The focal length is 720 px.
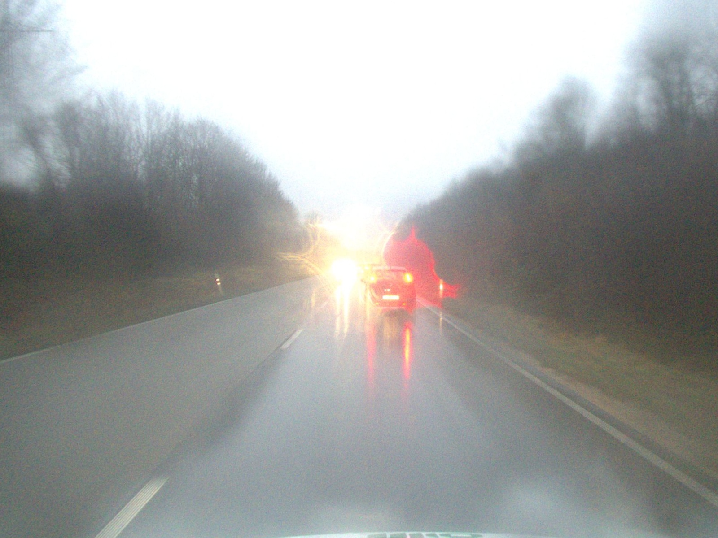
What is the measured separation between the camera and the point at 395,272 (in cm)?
2256

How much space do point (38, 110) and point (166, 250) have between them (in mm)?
13912

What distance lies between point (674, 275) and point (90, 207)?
20376 millimetres

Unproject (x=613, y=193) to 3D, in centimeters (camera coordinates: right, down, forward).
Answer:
(772, -217, 2169)

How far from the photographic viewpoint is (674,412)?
300 inches

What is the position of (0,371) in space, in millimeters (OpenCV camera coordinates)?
(-5137, 1404, 10621)

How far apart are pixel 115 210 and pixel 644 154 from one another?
20.2 m

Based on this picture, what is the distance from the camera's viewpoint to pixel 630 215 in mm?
19150

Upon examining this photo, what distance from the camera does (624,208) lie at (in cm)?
2106

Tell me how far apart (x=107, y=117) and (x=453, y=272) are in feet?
71.3

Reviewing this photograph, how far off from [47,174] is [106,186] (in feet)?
10.5

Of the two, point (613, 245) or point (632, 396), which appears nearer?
point (632, 396)

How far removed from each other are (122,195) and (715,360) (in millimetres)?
24520

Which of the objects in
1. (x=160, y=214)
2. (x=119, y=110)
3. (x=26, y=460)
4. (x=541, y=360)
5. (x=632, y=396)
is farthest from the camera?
(x=119, y=110)

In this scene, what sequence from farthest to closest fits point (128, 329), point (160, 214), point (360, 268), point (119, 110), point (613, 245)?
point (360, 268), point (119, 110), point (160, 214), point (613, 245), point (128, 329)

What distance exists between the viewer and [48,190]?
2753 centimetres

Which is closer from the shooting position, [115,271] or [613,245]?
[613,245]

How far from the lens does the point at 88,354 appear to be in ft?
39.2

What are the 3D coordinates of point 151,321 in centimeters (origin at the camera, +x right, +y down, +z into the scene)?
(-522, 126, 1847)

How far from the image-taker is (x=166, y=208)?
3667 centimetres

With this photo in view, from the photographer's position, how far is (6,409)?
7.76 m

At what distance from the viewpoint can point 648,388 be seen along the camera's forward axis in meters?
8.85

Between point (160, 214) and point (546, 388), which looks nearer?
point (546, 388)
